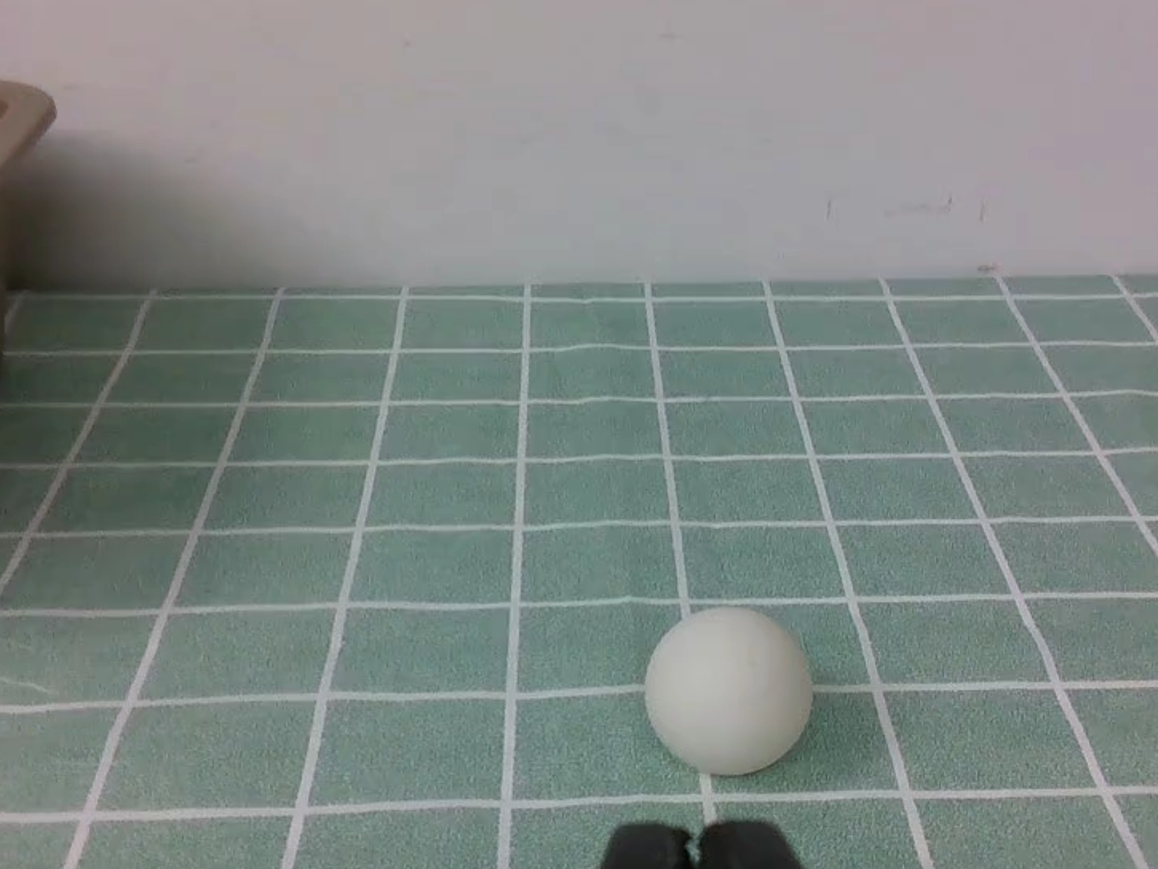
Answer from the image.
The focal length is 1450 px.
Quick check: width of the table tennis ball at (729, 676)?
4.0 cm
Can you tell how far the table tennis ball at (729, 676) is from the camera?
34.0 cm
